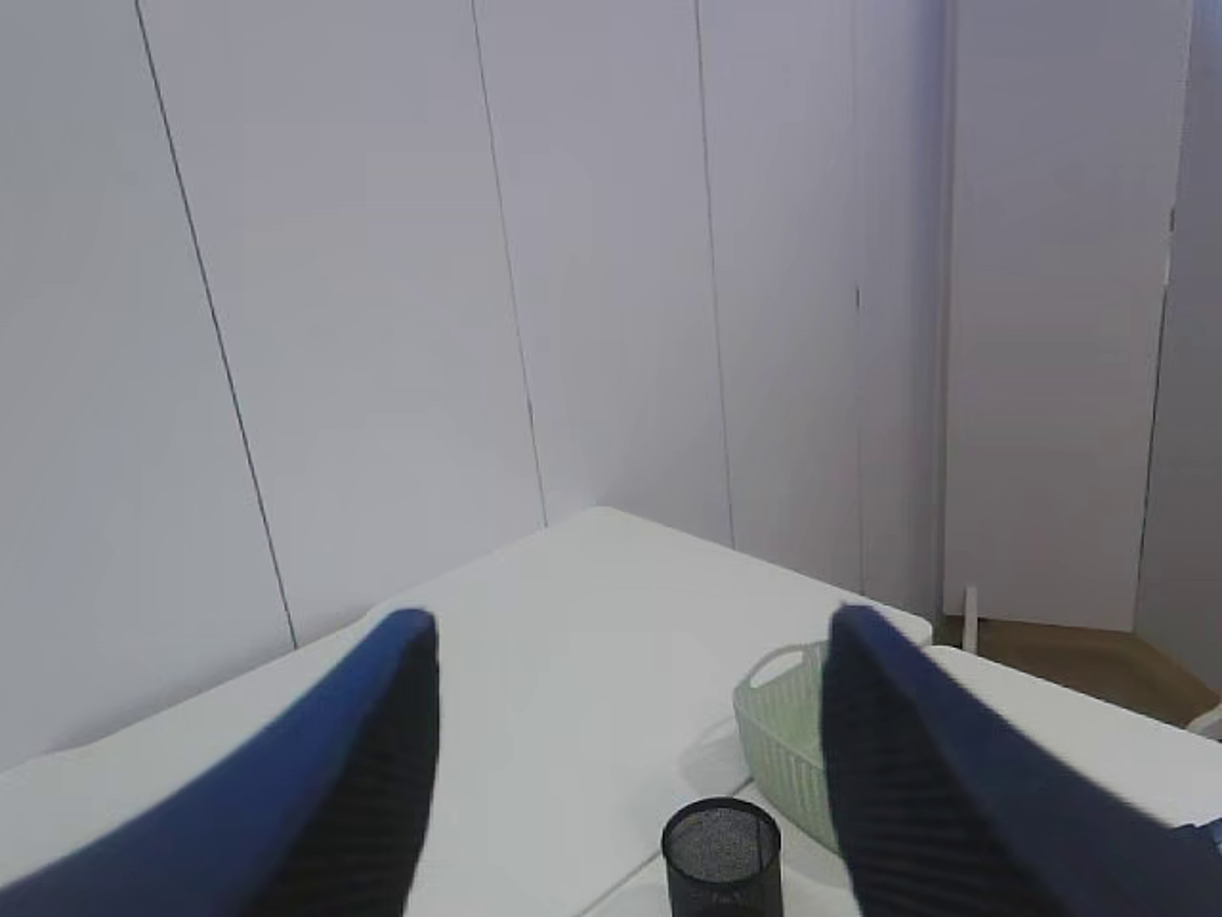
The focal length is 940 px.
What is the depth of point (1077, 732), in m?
0.873
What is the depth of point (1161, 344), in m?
1.808
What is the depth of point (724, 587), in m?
1.191
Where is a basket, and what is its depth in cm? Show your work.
Position in the image: (778, 711)
Edges: (778, 650), (788, 816)
Size in pixels = sqrt((788 - 778)**2 + (816 - 650)**2) = 166 px
Actual size ~ 15.0 cm
Depth = focal length * actual size / size in pixels = 940 * 15.0 / 166 = 84.9 cm
